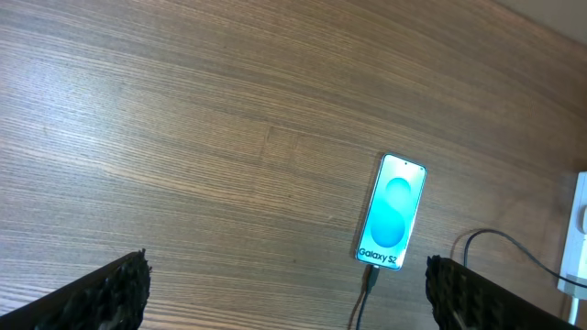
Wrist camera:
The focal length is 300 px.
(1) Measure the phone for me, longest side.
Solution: 0.146 m
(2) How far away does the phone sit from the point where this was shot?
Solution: 0.394 m
